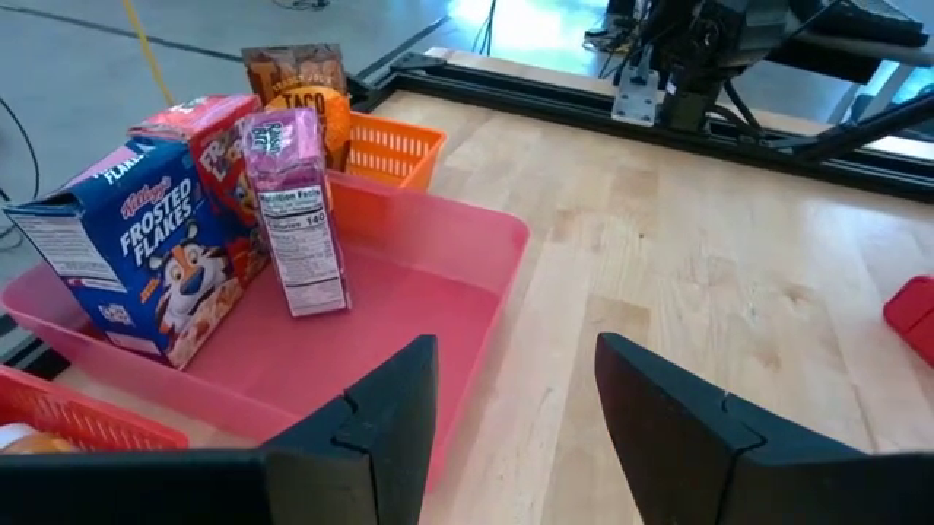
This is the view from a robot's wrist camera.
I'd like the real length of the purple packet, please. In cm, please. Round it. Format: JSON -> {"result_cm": 13}
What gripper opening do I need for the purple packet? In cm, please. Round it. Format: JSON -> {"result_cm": 4}
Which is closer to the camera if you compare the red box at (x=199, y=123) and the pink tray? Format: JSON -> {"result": "red box"}
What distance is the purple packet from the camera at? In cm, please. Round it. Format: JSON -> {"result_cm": 26}
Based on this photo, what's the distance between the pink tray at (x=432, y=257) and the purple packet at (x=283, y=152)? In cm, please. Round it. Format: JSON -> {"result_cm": 15}
